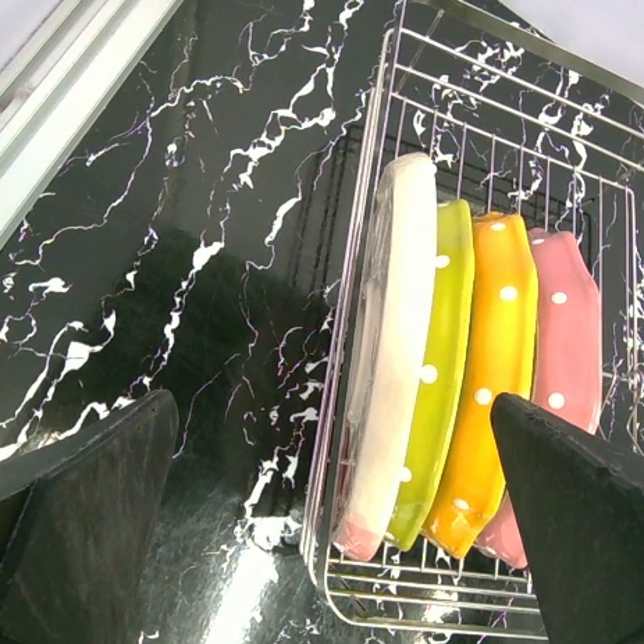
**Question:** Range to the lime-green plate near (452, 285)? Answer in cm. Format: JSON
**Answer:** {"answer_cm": 22.5}

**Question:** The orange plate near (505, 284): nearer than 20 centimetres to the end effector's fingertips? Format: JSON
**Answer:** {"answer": true}

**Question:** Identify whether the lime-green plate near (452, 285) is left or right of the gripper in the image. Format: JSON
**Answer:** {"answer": "right"}

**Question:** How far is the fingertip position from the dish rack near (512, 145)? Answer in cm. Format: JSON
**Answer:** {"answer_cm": 44.5}

